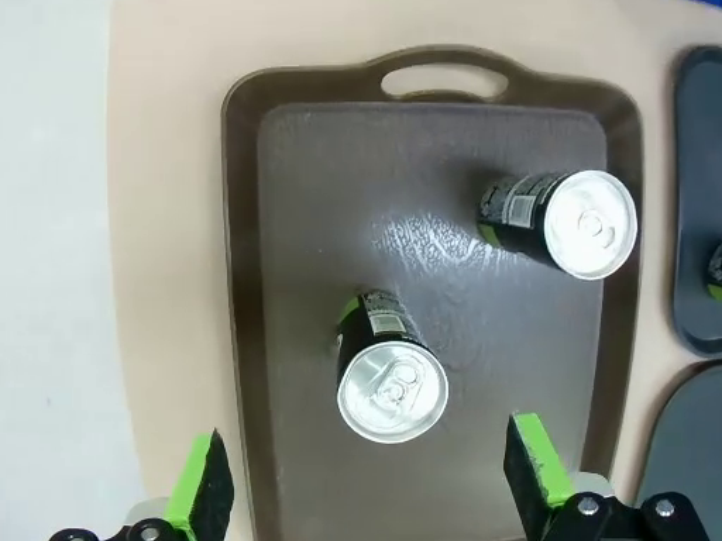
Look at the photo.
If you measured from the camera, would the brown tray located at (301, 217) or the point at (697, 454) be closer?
The brown tray located at (301, 217) sits closer.
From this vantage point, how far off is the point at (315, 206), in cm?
The camera is 33.3 centimeters from the point at (315, 206).
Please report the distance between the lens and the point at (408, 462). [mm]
It's 369 millimeters away.
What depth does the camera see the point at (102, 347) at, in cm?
The depth is 34.4 centimeters.
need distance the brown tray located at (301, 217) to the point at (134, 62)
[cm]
Close to 16.2 centimeters.
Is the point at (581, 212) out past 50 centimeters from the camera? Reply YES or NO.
NO.
